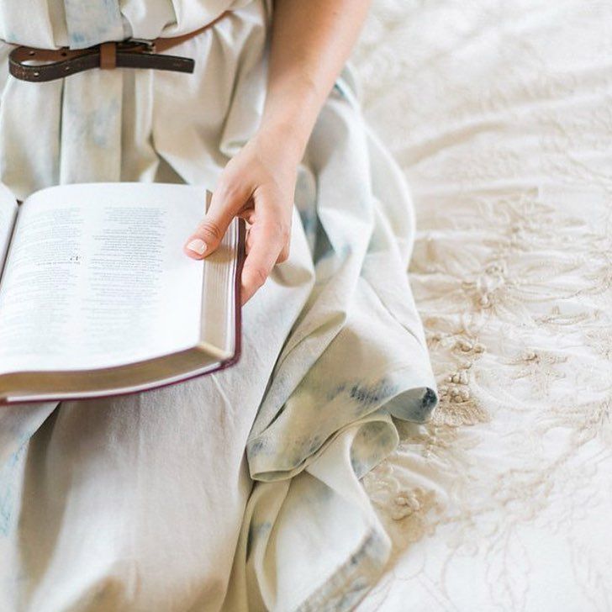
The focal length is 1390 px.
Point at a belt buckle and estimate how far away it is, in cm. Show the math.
Position in the image: (136, 45)
Endpoints: (117, 44), (155, 46)
Apparent size = sqrt((155 - 117)**2 + (46 - 44)**2) = 38 px
Real size ~ 3.9 cm
Distance from the camera = focal length * real size / apparent size = 1390 * 3.9 / 38 = 142.7 cm
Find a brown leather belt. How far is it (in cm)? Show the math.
Position in the image: (101, 56)
Endpoints: (8, 66), (229, 13)
Apparent size = sqrt((229 - 8)**2 + (66 - 13)**2) = 227 px
Real size ~ 22.8 cm
Distance from the camera = focal length * real size / apparent size = 1390 * 22.8 / 227 = 139.6 cm
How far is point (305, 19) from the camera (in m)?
1.512
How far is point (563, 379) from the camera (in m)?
1.364
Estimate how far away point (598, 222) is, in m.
1.524
